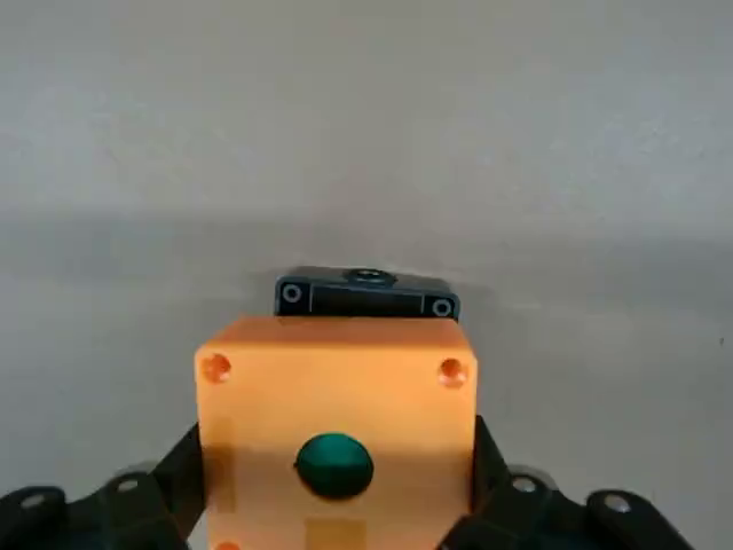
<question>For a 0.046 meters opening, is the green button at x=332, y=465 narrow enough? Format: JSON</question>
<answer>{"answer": true}</answer>
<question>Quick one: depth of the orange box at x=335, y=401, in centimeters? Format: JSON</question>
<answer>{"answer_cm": 11.9}</answer>
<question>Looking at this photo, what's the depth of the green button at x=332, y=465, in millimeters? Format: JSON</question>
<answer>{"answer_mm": 121}</answer>
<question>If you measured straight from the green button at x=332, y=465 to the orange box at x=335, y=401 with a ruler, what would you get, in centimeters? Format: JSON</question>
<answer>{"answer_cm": 1.9}</answer>
